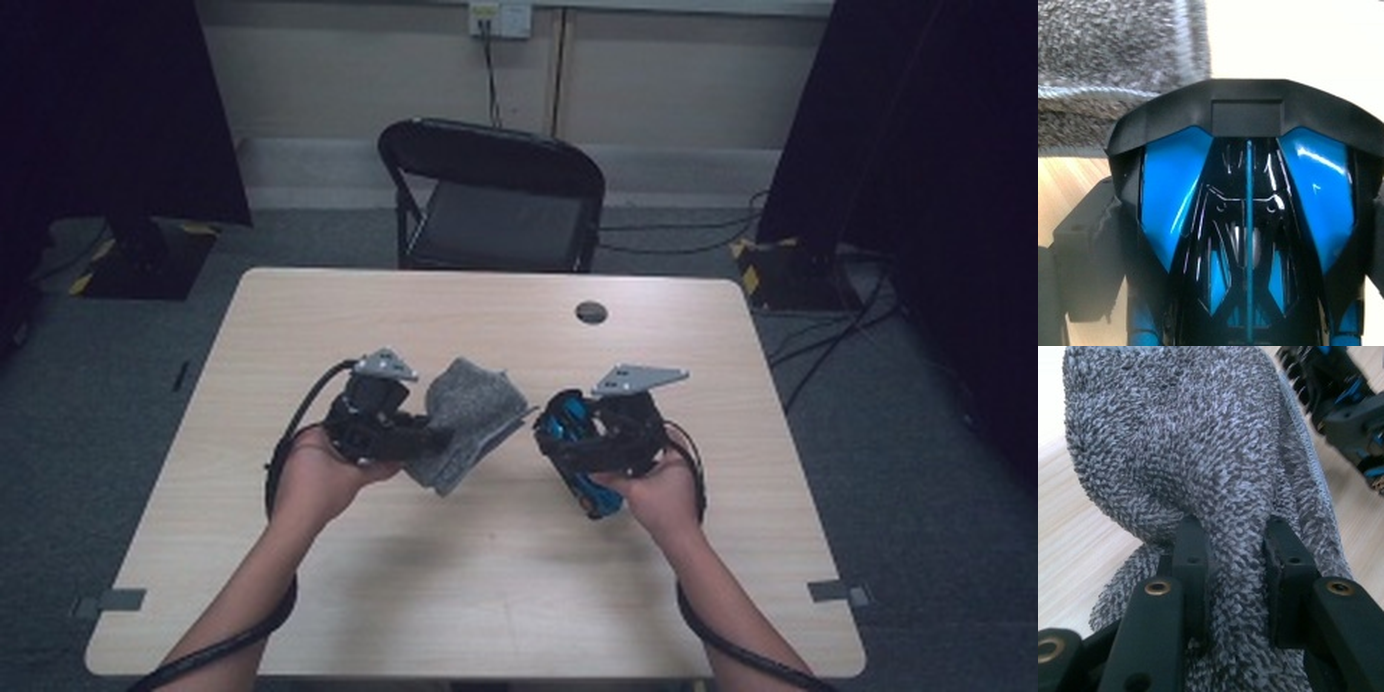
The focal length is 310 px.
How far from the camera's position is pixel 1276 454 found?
10.9 cm

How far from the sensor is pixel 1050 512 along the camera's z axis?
0.229 meters

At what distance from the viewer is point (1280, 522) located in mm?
96

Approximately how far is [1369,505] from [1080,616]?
0.851 feet

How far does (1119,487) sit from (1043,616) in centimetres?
13.9

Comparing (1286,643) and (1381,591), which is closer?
(1286,643)

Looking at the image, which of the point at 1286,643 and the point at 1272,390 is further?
the point at 1272,390

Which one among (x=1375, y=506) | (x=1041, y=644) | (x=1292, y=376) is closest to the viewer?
(x=1041, y=644)

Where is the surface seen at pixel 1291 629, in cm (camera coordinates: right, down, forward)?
(2.0, 2.7, 7.8)

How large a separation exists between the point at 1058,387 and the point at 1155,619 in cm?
29.8

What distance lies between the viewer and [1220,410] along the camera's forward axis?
0.327 feet

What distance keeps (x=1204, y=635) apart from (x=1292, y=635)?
0.072 ft

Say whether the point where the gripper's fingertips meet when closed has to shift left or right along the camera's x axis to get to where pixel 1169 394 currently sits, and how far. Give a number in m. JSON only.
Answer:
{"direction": "left", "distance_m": 0.020}

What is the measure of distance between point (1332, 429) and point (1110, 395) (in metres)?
0.118

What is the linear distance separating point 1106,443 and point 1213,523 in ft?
0.153

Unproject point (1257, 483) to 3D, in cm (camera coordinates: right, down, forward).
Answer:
(1.4, -1.0, 9.3)

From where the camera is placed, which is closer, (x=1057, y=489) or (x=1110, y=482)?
(x=1110, y=482)

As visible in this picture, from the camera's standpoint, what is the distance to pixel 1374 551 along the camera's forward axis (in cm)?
27.0

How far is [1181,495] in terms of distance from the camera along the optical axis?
99 millimetres

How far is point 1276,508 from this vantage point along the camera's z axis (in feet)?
0.348

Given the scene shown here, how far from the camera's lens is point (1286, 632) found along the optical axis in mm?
78

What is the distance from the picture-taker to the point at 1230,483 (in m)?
0.092

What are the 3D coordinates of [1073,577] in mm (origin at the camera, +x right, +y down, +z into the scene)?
(-94, 40, 211)

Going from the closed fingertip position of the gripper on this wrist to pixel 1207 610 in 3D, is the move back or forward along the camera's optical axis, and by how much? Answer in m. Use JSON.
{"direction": "back", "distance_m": 0.034}

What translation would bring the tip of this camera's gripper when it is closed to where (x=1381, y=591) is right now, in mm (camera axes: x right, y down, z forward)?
(131, 51, 140)

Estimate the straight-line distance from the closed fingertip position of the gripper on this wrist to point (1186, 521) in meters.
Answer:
0.023

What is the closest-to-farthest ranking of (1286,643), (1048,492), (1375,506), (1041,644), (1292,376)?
(1041,644) < (1286,643) < (1292,376) < (1048,492) < (1375,506)
